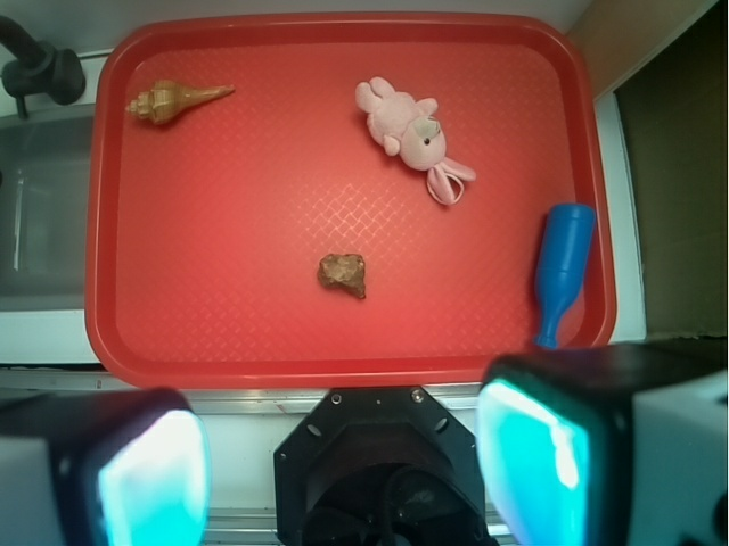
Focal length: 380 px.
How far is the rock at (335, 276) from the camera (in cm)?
29.3
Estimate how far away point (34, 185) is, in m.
0.31
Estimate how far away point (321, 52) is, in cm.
31.6
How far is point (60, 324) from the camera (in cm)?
30.5
